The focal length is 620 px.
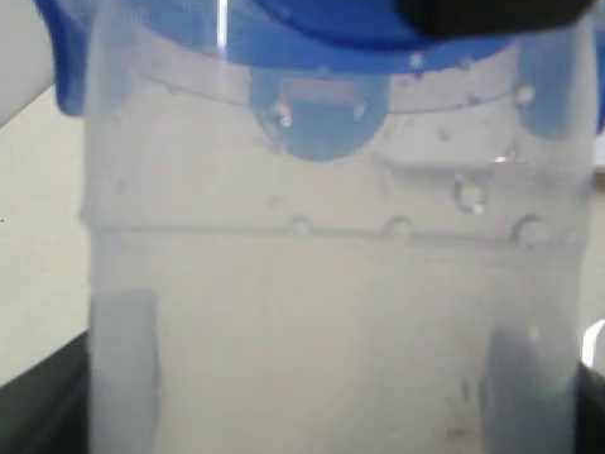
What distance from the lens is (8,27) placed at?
468 millimetres

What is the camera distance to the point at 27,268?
1.128 ft

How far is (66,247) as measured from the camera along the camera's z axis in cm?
34.6

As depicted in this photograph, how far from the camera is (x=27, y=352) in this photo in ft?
0.960

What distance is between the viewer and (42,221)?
1.227 feet

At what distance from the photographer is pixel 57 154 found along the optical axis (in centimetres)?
42.9

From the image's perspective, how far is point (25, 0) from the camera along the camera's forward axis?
1.565 feet
